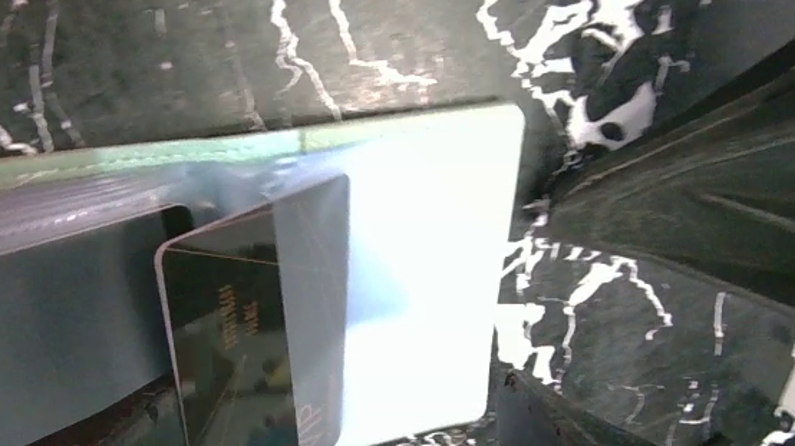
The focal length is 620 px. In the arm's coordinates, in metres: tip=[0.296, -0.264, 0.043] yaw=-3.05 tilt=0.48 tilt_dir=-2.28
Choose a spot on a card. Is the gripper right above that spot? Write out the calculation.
Card: pixel (253, 273)
Going straight down, the gripper lands at: (334, 357)
Error right in the image ≈ -0.020 m
Error up in the image ≈ 0.033 m
Image right, in the arm's axes = (cos(yaw), sin(yaw)) = (cos(-3.05), sin(-3.05)) = (-0.996, -0.091)
Image up, in the arm's axes = (-sin(yaw), cos(yaw)) = (0.091, -0.996)
Move = error right × image right + error up × image up = -0.020 × (-0.996, -0.091) + 0.033 × (0.091, -0.996) = (0.023, -0.031) m
New position = tip + move = (0.296, -0.264) + (0.023, -0.031) = (0.319, -0.295) m
Distance to move = √(0.023² + (-0.031)²) = 0.039 m
Lined up (within 0.02 m)? 0.039 ≥ 0.02, so no
